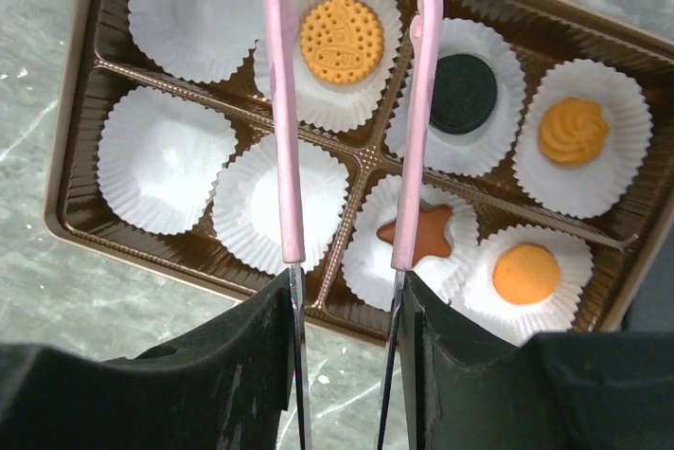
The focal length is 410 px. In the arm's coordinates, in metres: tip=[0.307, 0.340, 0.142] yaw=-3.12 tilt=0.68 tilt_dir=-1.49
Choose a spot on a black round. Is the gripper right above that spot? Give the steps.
Black round: pixel (462, 80)
Going straight down, the gripper lands at: (368, 220)
Offset right in the image ≈ 0.056 m
Offset up in the image ≈ 0.084 m
Image right, in the arm's axes = (cos(yaw), sin(yaw)) = (cos(-3.12), sin(-3.12)) = (-1.000, -0.022)
Image up, in the arm's axes = (-sin(yaw), cos(yaw)) = (0.022, -1.000)
Move = offset right · image right + offset up · image up = 0.056 · (-1.000, -0.022) + 0.084 · (0.022, -1.000) = (-0.054, -0.085) m
Target = tip + move = (0.307, 0.340) + (-0.054, -0.085) = (0.253, 0.255) m
Distance to move = √((-0.054)² + (-0.085)²) = 0.101 m
Lined up (within 0.02 m)? 0.101 ≥ 0.02, so no
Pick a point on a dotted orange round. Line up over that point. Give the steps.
Dotted orange round: pixel (342, 40)
Going straight down, the gripper lands at: (368, 220)
Offset right in the image ≈ -0.015 m
Offset up in the image ≈ 0.106 m
Image right, in the arm's axes = (cos(yaw), sin(yaw)) = (cos(-3.12), sin(-3.12)) = (-1.000, -0.022)
Image up, in the arm's axes = (-sin(yaw), cos(yaw)) = (0.022, -1.000)
Move = offset right · image right + offset up · image up = -0.015 · (-1.000, -0.022) + 0.106 · (0.022, -1.000) = (0.017, -0.106) m
Target = tip + move = (0.307, 0.340) + (0.017, -0.106) = (0.324, 0.234) m
Distance to move = √(0.017² + (-0.106)²) = 0.107 m
Lined up already (within 0.02 m)? 0.107 ≥ 0.02, so no
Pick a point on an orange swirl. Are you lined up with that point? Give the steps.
Orange swirl: pixel (573, 131)
Going straight down, the gripper lands at: (368, 220)
Offset right in the image ≈ 0.123 m
Offset up in the image ≈ 0.054 m
Image right, in the arm's axes = (cos(yaw), sin(yaw)) = (cos(-3.12), sin(-3.12)) = (-1.000, -0.022)
Image up, in the arm's axes = (-sin(yaw), cos(yaw)) = (0.022, -1.000)
Move = offset right · image right + offset up · image up = 0.123 · (-1.000, -0.022) + 0.054 · (0.022, -1.000) = (-0.122, -0.057) m
Target = tip + move = (0.307, 0.340) + (-0.122, -0.057) = (0.185, 0.283) m
Distance to move = √((-0.122)² + (-0.057)²) = 0.135 m
Lined up (within 0.02 m)? 0.135 ≥ 0.02, so no
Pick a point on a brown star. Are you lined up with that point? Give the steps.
Brown star: pixel (434, 233)
Going straight down, the gripper lands at: (368, 220)
Offset right in the image ≈ 0.042 m
Offset up in the image ≈ -0.009 m
Image right, in the arm's axes = (cos(yaw), sin(yaw)) = (cos(-3.12), sin(-3.12)) = (-1.000, -0.022)
Image up, in the arm's axes = (-sin(yaw), cos(yaw)) = (0.022, -1.000)
Move = offset right · image right + offset up · image up = 0.042 · (-1.000, -0.022) + (-0.009) · (0.022, -1.000) = (-0.042, 0.008) m
Target = tip + move = (0.307, 0.340) + (-0.042, 0.008) = (0.265, 0.348) m
Distance to move = √((-0.042)² + 0.008²) = 0.043 m
Lined up (within 0.02 m)? 0.043 ≥ 0.02, so no
